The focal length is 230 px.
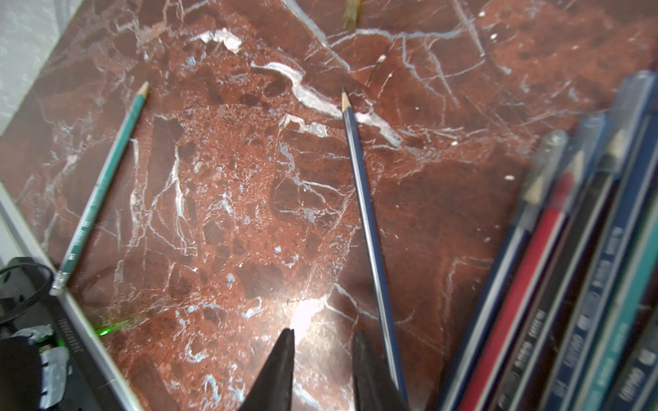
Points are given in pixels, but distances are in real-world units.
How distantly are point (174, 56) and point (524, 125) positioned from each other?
0.850 feet

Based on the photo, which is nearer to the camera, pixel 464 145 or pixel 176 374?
pixel 464 145

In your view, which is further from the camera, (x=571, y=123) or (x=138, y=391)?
(x=138, y=391)

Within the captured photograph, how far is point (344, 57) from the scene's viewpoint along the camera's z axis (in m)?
0.153

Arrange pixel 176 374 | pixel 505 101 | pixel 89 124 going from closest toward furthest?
pixel 505 101
pixel 176 374
pixel 89 124

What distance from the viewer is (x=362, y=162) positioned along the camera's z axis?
0.138 meters

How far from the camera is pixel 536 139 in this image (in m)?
0.116

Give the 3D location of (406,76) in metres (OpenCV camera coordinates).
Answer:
(0.051, -0.073, 0.139)

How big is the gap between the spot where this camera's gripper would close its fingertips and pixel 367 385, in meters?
0.031

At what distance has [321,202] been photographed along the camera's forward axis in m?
0.142

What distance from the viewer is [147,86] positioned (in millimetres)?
202

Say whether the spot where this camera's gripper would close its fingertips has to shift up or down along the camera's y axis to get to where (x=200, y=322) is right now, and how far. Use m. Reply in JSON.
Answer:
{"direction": "down", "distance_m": 0.020}

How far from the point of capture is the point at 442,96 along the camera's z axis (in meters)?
0.131

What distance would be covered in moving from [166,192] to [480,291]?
214mm

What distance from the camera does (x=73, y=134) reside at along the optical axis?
0.734 feet

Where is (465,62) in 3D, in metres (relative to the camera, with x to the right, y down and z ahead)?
(0.081, -0.077, 0.131)

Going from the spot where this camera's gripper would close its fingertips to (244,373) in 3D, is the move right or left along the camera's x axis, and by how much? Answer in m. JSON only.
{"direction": "left", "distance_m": 0.047}

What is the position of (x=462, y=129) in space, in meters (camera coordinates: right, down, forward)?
(0.077, -0.040, 0.126)

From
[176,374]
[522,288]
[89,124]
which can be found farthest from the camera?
[89,124]

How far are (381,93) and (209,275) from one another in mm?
157

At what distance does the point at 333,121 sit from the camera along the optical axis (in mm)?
148

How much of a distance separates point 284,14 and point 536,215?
19.9cm

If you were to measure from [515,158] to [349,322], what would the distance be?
0.117 meters

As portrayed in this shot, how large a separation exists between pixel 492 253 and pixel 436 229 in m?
0.027

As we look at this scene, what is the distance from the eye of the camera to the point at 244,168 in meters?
0.162

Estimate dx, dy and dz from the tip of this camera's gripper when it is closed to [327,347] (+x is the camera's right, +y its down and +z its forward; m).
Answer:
(0.002, 0.022, 0.032)

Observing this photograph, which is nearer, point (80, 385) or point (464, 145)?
point (464, 145)
